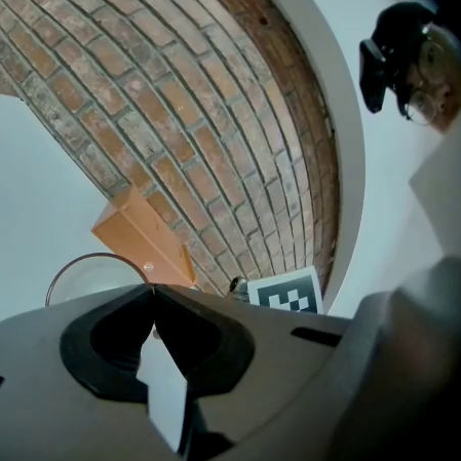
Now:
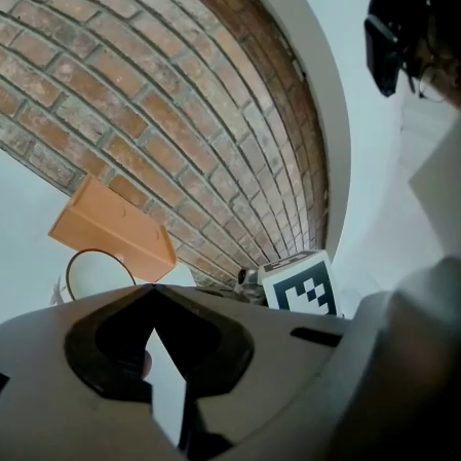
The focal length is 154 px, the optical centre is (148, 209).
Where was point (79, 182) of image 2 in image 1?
[121, 189]
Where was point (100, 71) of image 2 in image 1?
[165, 96]
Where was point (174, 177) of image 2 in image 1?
[205, 203]
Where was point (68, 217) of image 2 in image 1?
[117, 218]
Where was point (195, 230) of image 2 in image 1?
[211, 255]
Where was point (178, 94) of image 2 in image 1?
[225, 133]
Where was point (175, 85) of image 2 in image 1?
[225, 125]
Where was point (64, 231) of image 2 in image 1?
[106, 231]
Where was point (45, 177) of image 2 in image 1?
[90, 176]
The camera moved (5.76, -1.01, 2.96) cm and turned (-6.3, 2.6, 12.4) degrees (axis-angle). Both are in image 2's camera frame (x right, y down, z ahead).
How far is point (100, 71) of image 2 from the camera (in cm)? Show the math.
In image 1: (165, 96)
Lens distortion: too large to triangulate
Estimated depth ≈ 22.1 cm
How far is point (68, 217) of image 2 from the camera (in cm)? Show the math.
In image 1: (117, 218)
Lens distortion: too large to triangulate
Estimated depth ≈ 20.8 cm
